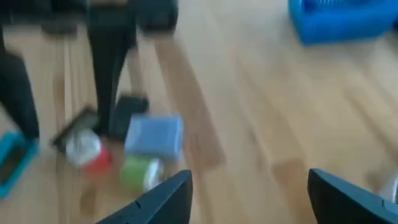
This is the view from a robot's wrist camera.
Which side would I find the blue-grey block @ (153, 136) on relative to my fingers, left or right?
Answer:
Left, as far as I can tell.
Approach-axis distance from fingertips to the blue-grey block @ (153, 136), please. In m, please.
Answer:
That'd be 0.153 m.
